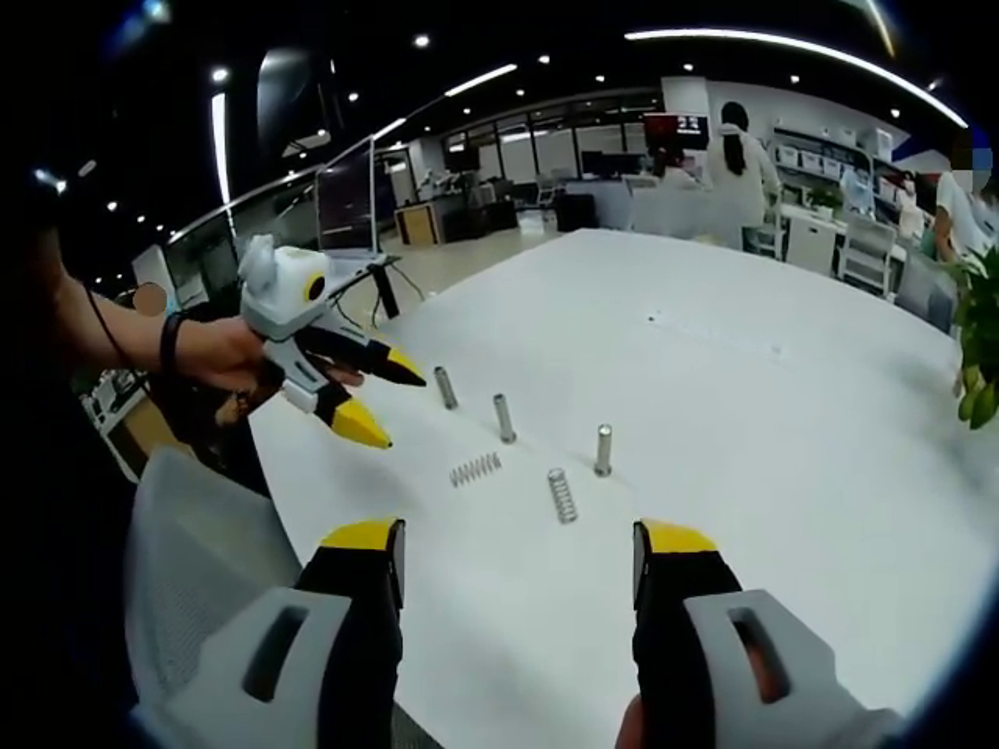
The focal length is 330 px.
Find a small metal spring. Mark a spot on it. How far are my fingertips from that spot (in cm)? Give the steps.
Where the fingertips would meet: pixel (522, 532), depth ≈ 12.5 cm
Small metal spring: pixel (484, 464), depth ≈ 32.9 cm
Forward = object depth - fingertip depth = 32.9 - 12.5 = 20.4 cm
Right of the fingertips ≈ -3.2 cm
Down from the fingertips ≈ 2.2 cm
Total distance = sqrt(forward^2 + right^2 + down^2) = sqrt(20.4^2 + (-3.2)^2 + 2.2^2) = 20.8 cm
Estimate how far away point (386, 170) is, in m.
4.932
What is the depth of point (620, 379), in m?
0.401
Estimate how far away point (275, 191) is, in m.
4.045
